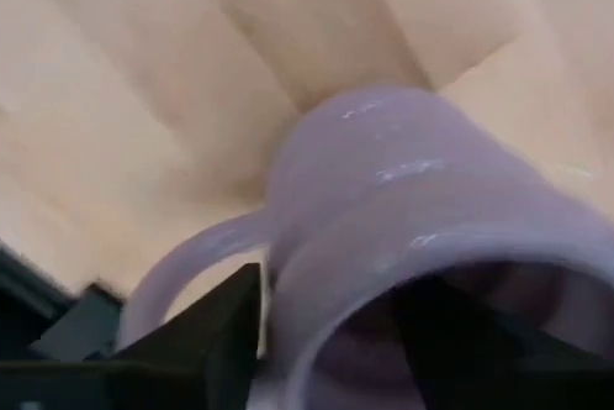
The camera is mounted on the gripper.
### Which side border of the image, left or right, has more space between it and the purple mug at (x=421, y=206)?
Left.

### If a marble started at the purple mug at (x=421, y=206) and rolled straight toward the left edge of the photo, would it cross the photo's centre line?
Yes.

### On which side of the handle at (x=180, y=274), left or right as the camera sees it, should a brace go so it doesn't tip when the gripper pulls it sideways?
Right.

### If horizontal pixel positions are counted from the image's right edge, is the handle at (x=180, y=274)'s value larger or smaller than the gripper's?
Larger.

